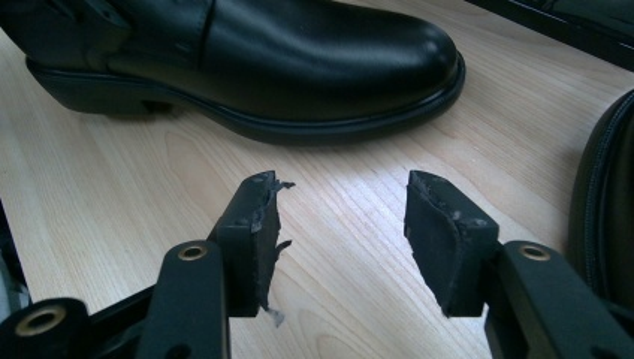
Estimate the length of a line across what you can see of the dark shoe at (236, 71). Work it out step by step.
True size ≈ 25.6 cm
Edge pixels: (32, 71), (464, 71)
Size in pixels = 464 - 32 = 432 px
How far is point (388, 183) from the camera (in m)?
0.19
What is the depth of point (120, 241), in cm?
20.6
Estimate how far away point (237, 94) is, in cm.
16.8
